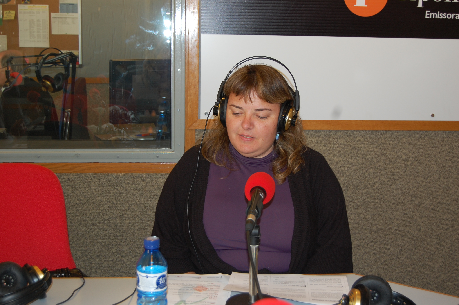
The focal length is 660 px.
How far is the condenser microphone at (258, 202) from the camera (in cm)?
151.5
